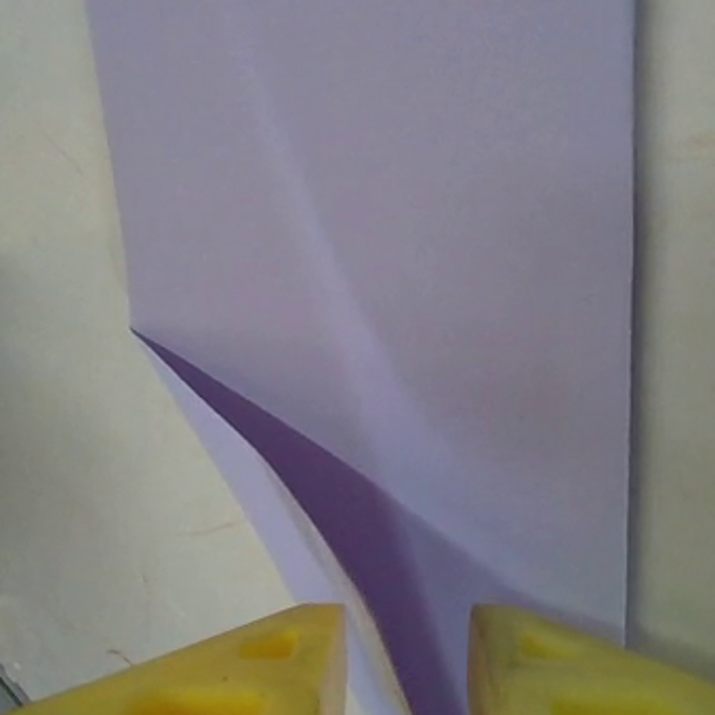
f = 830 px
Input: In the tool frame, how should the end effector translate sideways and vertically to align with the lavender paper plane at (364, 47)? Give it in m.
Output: 0.01 m left, 0.06 m up.
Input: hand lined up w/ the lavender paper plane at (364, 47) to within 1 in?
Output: No.
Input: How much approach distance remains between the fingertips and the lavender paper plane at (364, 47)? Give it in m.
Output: 0.03 m.
